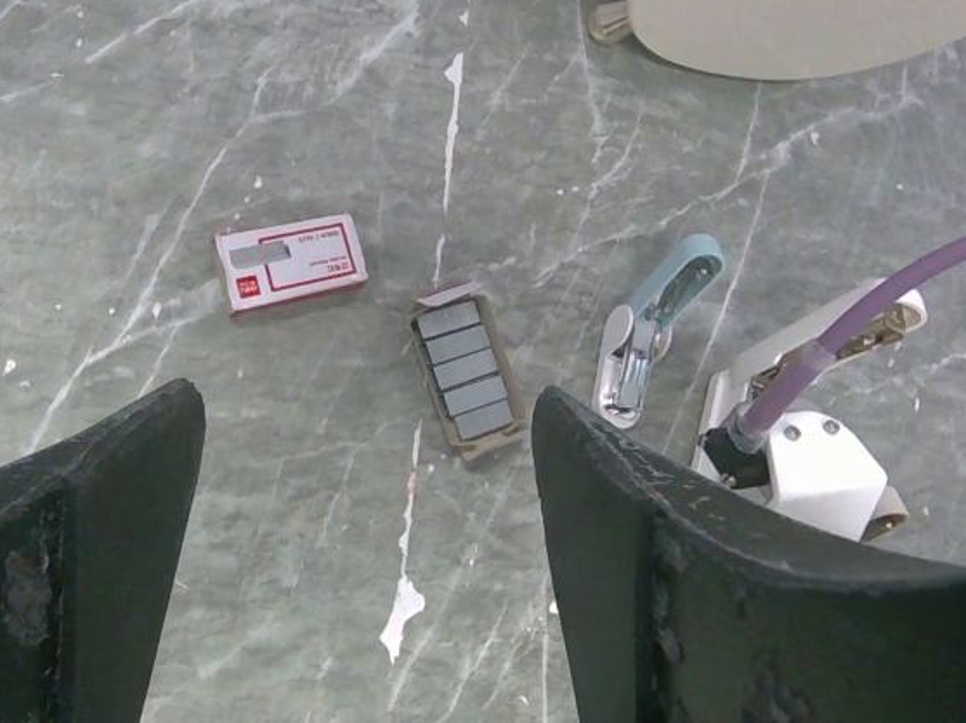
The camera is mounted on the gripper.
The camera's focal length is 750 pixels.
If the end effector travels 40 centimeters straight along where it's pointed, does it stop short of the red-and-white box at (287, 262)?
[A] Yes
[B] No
B

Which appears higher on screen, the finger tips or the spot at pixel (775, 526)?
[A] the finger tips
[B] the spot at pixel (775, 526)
A

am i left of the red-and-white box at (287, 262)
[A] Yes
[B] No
B

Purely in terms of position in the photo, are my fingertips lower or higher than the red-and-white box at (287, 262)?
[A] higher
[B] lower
B

